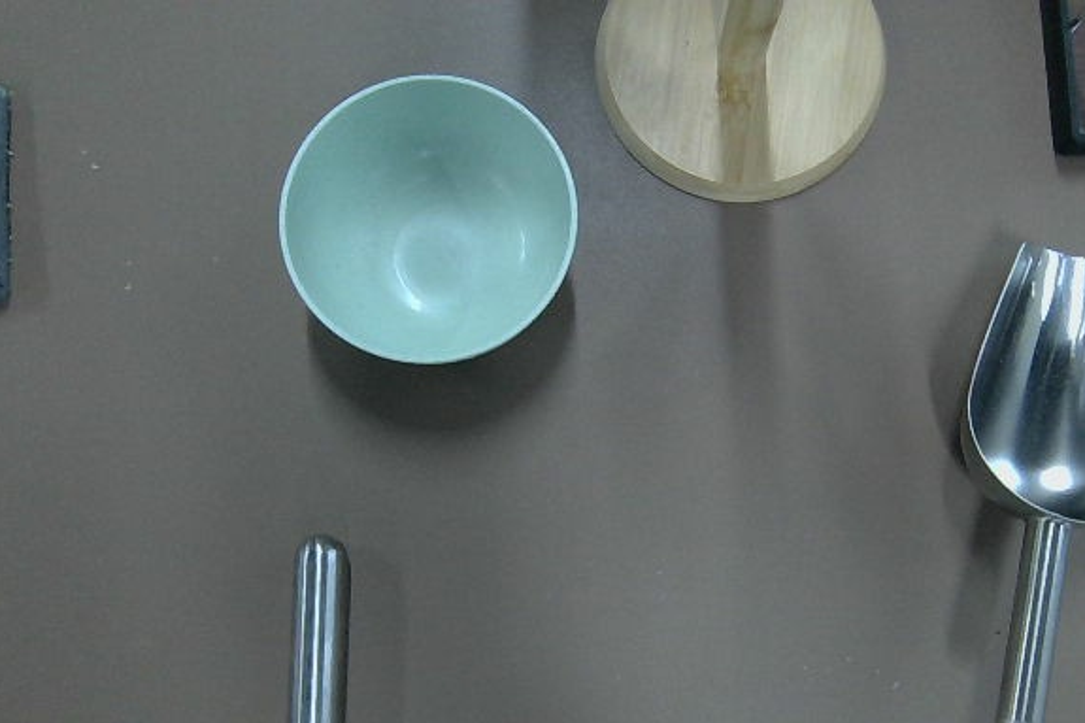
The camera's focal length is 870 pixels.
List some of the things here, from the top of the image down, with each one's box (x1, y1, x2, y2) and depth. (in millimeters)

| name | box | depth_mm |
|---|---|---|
| round wooden stand | [596, 0, 885, 202] | 447 |
| light green bowl | [279, 76, 577, 364] | 444 |

